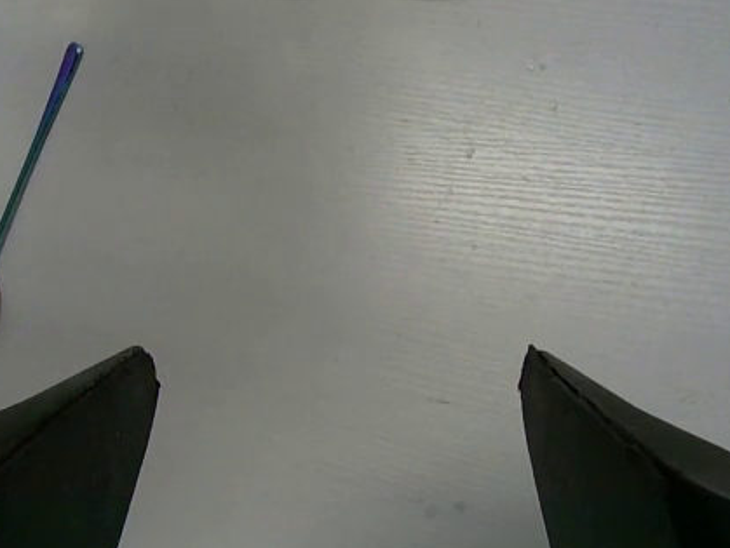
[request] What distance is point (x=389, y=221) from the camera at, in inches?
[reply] ~14.3 inches
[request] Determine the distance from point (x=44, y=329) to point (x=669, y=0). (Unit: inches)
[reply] ~15.7 inches
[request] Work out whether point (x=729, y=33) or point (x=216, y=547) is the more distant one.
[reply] Point (x=216, y=547)
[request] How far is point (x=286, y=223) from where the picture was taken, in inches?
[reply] ~15.0 inches
